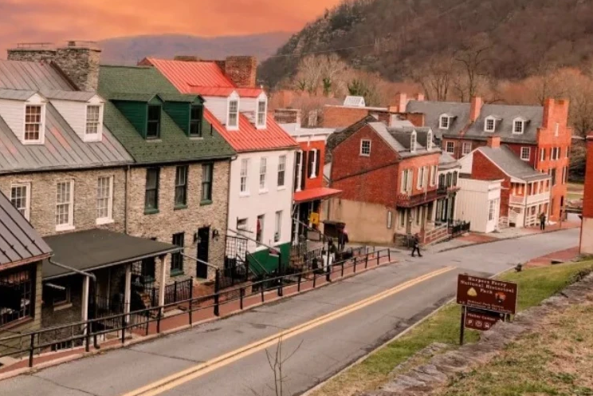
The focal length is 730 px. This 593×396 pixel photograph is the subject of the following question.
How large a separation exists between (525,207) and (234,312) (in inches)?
1997

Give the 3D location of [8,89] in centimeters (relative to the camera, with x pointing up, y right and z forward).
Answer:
(377, -1000, 2454)

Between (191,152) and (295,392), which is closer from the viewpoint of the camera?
(295,392)

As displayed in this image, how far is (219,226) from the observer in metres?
33.5

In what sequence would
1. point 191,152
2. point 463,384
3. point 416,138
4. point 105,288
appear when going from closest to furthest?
point 463,384
point 105,288
point 191,152
point 416,138

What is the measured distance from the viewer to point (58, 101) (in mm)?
26703

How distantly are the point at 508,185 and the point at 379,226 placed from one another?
20342 mm

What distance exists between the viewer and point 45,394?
16.2 m

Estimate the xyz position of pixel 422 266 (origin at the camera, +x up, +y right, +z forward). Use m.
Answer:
(-4.08, 7.57, 44.31)

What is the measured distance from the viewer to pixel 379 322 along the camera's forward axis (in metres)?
27.1

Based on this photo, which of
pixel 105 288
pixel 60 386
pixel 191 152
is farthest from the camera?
pixel 191 152

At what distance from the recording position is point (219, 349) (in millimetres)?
21592

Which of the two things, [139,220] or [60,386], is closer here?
[60,386]

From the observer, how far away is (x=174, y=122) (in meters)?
32.0

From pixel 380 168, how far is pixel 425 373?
43316 mm

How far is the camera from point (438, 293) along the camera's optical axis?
34084 millimetres

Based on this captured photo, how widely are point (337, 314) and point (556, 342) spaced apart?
14743mm

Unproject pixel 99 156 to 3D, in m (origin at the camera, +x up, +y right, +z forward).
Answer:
(1.54, -7.26, 26.29)

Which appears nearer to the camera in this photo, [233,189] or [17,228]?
[17,228]

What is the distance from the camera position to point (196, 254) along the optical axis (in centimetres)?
3216

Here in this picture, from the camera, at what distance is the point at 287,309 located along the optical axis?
2862 centimetres

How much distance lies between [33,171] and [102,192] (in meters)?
3.82

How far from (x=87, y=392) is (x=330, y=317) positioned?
12.4m
